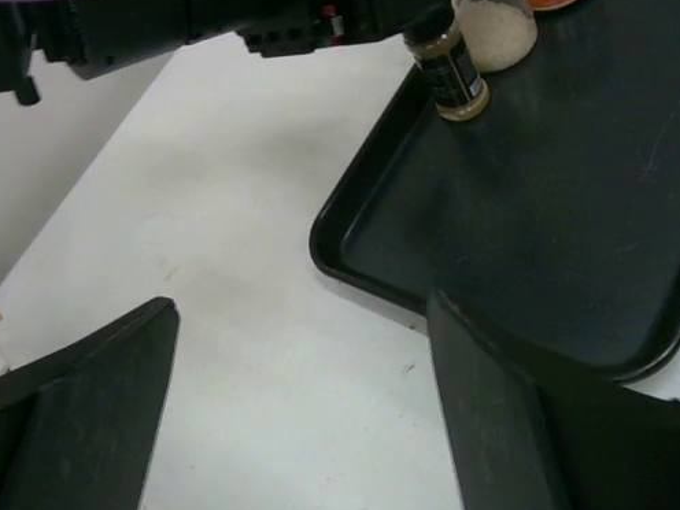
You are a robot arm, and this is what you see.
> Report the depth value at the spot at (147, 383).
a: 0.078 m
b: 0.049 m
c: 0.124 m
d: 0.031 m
c
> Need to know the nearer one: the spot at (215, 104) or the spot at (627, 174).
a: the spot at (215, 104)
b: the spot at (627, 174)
b
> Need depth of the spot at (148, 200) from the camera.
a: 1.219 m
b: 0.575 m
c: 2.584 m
b
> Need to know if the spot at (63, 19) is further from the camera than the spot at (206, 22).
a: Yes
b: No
b
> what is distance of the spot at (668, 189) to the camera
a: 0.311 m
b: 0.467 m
a
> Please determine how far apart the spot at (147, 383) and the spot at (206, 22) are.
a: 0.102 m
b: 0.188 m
b
